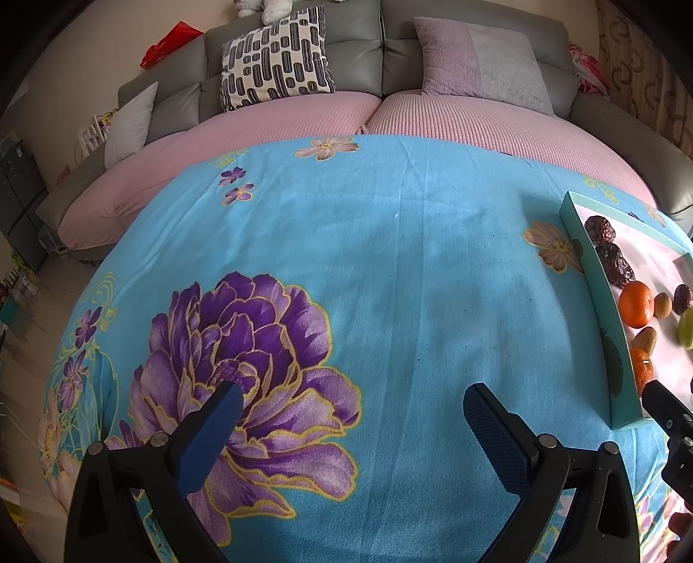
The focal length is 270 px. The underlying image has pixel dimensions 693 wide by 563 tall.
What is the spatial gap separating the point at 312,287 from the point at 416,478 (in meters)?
0.137

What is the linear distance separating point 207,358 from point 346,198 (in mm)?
189

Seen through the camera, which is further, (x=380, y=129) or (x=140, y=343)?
(x=380, y=129)

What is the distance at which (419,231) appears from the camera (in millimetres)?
211

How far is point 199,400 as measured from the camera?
0.142m

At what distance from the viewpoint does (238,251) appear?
8.52 inches

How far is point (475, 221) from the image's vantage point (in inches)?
8.52

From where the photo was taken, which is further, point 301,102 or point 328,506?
point 301,102

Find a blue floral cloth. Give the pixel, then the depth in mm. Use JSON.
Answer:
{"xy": [390, 269], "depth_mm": 189}

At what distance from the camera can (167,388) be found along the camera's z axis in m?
0.147

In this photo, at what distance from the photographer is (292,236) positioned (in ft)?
0.724

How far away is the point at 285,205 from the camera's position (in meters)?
0.250

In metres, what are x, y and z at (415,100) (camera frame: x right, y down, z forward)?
(0.158, -0.505, 0.497)

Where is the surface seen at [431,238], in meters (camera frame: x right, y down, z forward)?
(0.066, -0.055, 0.205)

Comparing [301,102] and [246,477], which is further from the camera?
[301,102]

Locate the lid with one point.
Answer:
[607,347]

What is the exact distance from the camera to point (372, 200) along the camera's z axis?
0.241m

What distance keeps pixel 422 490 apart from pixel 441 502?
0.012 meters

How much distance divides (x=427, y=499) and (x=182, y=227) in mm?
335
